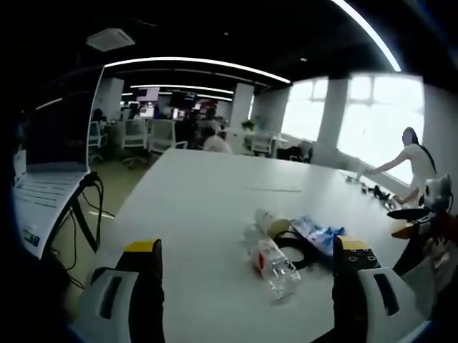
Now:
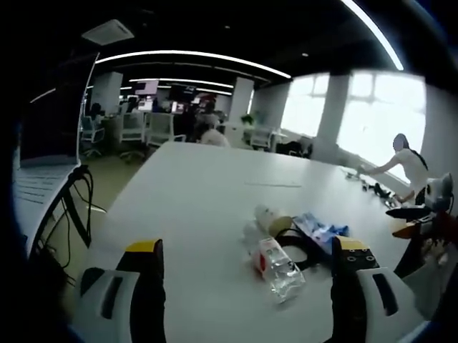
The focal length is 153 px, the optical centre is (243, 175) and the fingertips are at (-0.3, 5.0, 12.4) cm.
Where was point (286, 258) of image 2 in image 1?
[283, 257]
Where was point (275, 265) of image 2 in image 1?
[273, 263]
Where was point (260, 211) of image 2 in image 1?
[260, 215]
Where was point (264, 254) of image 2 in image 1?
[263, 254]
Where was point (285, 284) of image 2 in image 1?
[283, 281]
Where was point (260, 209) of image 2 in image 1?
[260, 213]
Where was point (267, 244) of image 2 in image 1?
[265, 244]
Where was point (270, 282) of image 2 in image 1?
[269, 280]
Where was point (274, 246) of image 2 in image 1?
[272, 246]
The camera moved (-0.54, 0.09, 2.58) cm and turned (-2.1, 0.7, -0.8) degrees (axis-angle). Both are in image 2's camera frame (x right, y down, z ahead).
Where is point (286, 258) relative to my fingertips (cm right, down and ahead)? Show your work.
In image 1: (283, 257)
Lens distortion: too large to triangulate
Depth by eye: about 23.0 cm
Right of the camera: about 7.4 cm
Down from the camera: about 14.4 cm
Offset = (right, down, depth) - fingertips = (7.4, 14.4, 23.0) - (-0.3, 5.0, 12.4) = (7.7, 9.4, 10.6) cm
If I closed now, would that point be between the fingertips? no
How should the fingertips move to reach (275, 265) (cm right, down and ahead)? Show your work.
In image 1: (273, 263)
Lens distortion: too large to triangulate
Depth by eye: about 21.8 cm
Right of the camera: about 5.3 cm
Down from the camera: about 14.9 cm
Offset = (right, down, depth) - fingertips = (5.3, 14.9, 21.8) - (-0.3, 5.0, 12.4) = (5.6, 9.9, 9.4) cm
If I closed now, would that point be between the fingertips? no
